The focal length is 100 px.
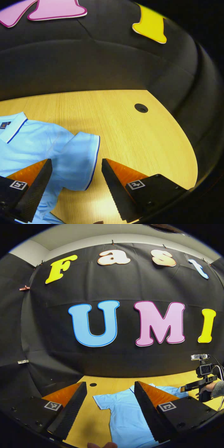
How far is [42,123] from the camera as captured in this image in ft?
0.754

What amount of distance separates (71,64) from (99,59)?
0.094 metres

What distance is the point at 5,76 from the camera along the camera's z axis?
178 millimetres

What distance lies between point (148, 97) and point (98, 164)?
38.4cm

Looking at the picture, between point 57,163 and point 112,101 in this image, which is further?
point 112,101

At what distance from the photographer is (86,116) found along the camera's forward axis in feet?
0.944

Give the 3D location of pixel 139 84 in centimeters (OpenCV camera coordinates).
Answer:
(14.0, -14.5, 46.7)

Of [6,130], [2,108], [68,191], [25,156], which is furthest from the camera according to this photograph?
[2,108]

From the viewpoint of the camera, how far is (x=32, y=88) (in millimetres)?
289

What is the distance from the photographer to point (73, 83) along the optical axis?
1.150 ft

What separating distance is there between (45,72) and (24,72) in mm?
75

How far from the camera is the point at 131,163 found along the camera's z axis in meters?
0.199

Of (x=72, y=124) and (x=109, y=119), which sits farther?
(x=109, y=119)

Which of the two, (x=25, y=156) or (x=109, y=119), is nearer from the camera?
(x=25, y=156)

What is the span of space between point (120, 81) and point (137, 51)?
0.543 feet

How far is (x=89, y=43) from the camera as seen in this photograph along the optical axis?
23.2cm

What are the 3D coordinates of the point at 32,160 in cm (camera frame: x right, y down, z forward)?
(-16.1, 12.1, 14.5)

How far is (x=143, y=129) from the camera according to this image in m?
0.293

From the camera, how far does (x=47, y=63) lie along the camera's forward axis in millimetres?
235

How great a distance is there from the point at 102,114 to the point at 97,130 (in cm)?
7.2

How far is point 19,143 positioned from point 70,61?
12.30 inches

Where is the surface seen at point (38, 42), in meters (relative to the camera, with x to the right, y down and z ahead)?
(-0.169, -0.226, 0.161)

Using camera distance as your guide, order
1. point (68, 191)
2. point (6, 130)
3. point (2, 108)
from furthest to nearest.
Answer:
point (2, 108) → point (6, 130) → point (68, 191)
